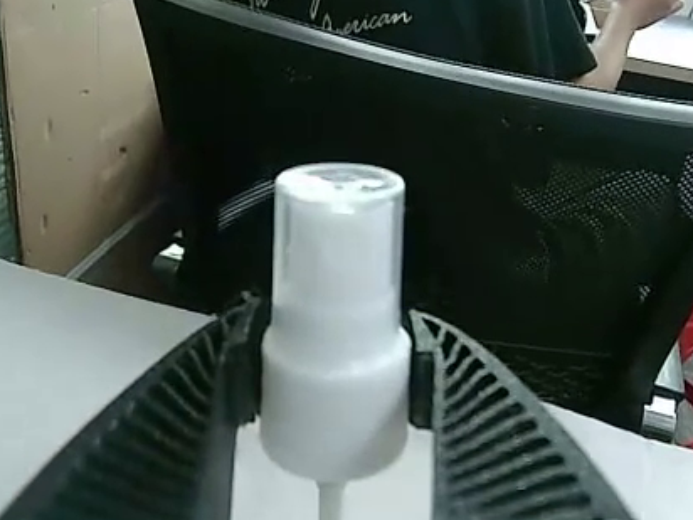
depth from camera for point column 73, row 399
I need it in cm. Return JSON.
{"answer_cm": 43.9}

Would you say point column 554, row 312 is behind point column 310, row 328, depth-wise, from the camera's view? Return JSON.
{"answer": true}

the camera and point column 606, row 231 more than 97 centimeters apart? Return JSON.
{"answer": false}

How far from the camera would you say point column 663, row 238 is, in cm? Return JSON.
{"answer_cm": 53.0}

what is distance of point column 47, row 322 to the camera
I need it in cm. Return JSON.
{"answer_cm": 49.5}

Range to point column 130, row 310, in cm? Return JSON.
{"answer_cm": 51.8}

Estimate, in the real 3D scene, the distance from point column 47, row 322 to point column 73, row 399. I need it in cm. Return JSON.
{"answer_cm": 7.8}

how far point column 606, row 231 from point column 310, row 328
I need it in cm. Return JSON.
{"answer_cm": 45.7}

